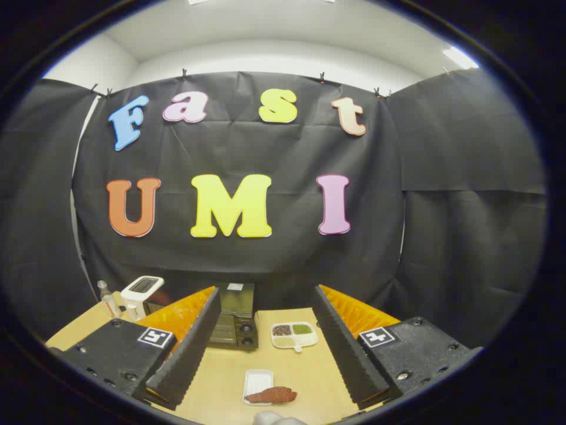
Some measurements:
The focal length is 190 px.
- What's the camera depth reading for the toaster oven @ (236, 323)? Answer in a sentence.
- The distance from the camera to the toaster oven @ (236, 323) is 40.2 cm.
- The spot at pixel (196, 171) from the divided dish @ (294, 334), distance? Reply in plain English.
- Straight-line distance, the spot at pixel (196, 171) to the divided dish @ (294, 334): 84.6 cm.
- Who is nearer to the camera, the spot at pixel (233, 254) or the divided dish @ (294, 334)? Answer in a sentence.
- In the depth comparison of the spot at pixel (233, 254) and the divided dish @ (294, 334), the closer one is the divided dish @ (294, 334).
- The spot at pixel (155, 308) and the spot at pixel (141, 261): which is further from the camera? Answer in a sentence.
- Of the two, the spot at pixel (155, 308) and the spot at pixel (141, 261), the farther is the spot at pixel (141, 261).
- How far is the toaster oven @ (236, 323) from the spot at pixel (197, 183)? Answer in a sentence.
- The actual distance between the toaster oven @ (236, 323) and the spot at pixel (197, 183) is close to 64.7 cm.
